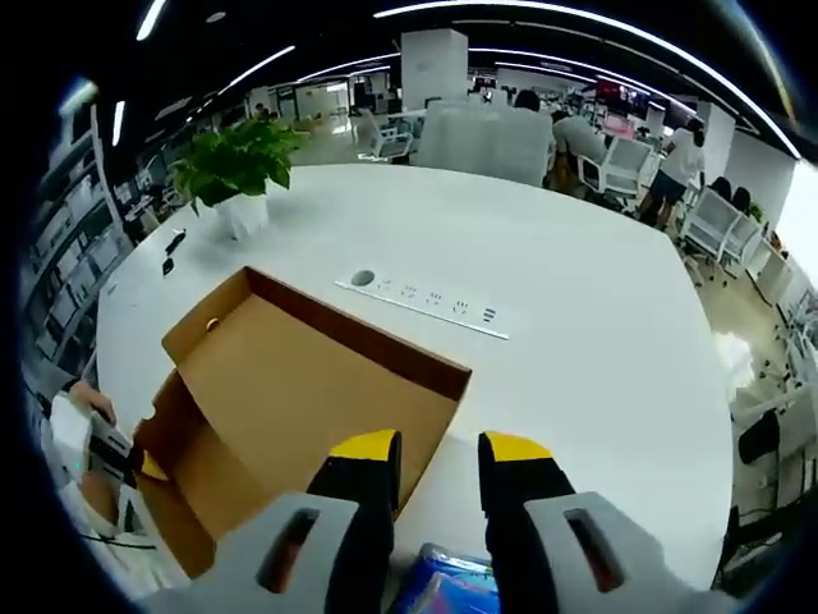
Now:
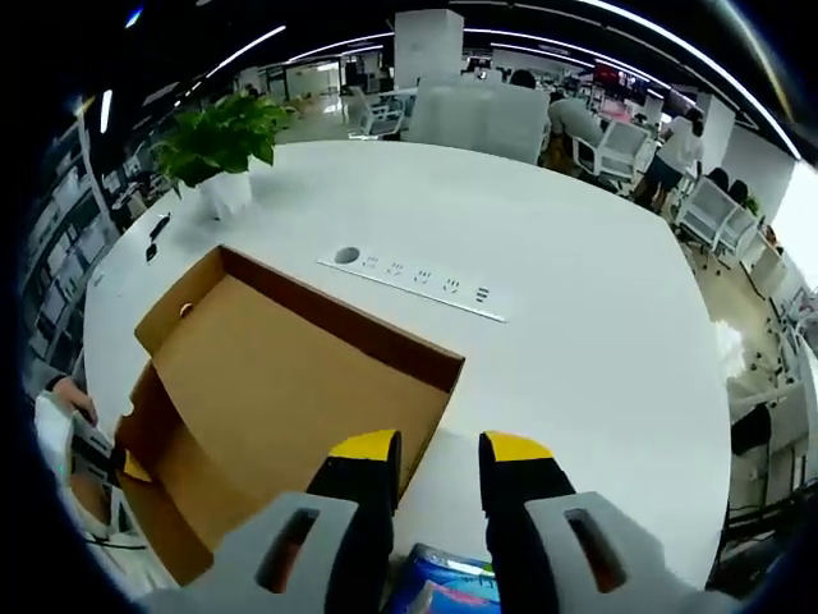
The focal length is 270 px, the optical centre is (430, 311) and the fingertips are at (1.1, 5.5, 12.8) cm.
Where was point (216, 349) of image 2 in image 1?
[243, 361]
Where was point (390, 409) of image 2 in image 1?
[401, 417]
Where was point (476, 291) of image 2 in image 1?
[483, 311]
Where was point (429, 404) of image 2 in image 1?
[438, 412]
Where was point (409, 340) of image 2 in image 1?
[420, 354]
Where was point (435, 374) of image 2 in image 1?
[443, 384]
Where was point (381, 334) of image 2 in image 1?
[394, 348]
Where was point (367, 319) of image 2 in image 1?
[382, 334]
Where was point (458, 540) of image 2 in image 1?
[464, 540]
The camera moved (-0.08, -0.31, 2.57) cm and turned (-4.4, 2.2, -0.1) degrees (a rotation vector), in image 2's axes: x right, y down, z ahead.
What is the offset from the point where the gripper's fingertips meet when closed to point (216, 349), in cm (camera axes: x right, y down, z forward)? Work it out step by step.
Same point in image 1: (243, 361)
Lens distortion: too large to triangulate
Depth by eye ≈ 19.2 cm
Right of the camera ≈ -20.2 cm
Down from the camera ≈ 3.6 cm
Offset = (right, down, depth) − fingertips = (-20.2, 3.6, 19.2) − (1.1, 5.5, 12.8) = (-21.3, -1.9, 6.4) cm
Would the fingertips close on that exact spot? no
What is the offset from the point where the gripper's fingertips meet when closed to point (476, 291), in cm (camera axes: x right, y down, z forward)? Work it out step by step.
Same point in image 1: (483, 311)
Lens distortion: small
Without the rotation = (483, 311) rotated by (4.4, -2.2, 0.1) degrees = (472, 290)
Shift in x = 472 − 476 = -4 px, too small to triangulate
Depth by eye ≈ 35.4 cm
Right of the camera = (x − centre x) × depth / focal length = (476 − 430) × 35.4 / 270 = 6.0 cm
Down from the camera = (y − centre y) × depth / focal length = (291 − 311) × 35.4 / 270 = -2.6 cm
Offset = (right, down, depth) − fingertips = (6.0, -2.6, 35.4) − (1.1, 5.5, 12.8) = (4.9, -8.1, 22.6) cm
Would the fingertips close on that exact spot? no
